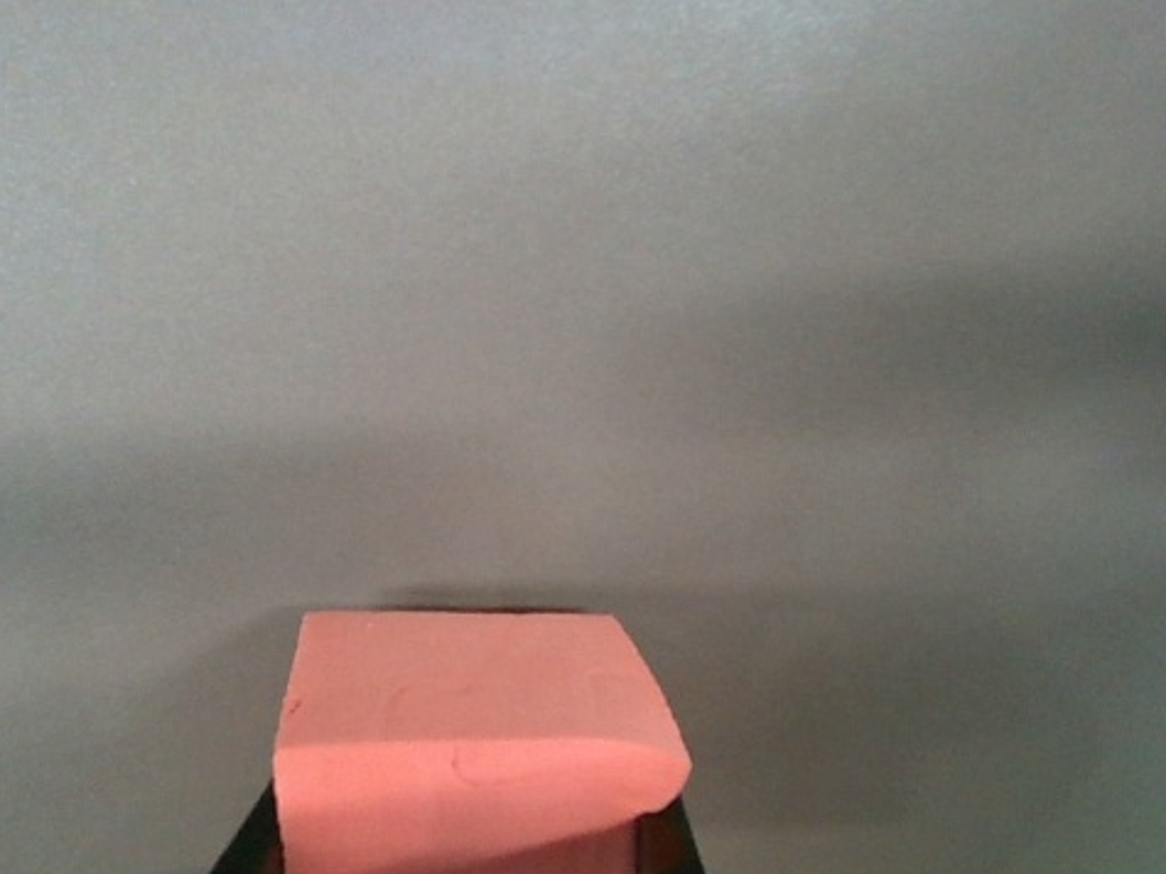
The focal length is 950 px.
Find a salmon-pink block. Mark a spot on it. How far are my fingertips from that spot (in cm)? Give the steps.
Where the fingertips would meet: at (473, 856), depth ~ 16.4 cm
Salmon-pink block: at (472, 762), depth ~ 13.4 cm
Ahead = object depth - fingertip depth = 13.4 - 16.4 = -3.0 cm
Right of the fingertips ~ 0.2 cm
Down from the fingertips ~ -2.5 cm
Total distance = sqrt(ahead**2 + right**2 + down**2) = sqrt((-3.0)**2 + 0.2**2 + (-2.5)**2) = 3.9 cm
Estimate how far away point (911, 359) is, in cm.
20.1
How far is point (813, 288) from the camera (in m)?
0.20
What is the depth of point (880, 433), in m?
0.20
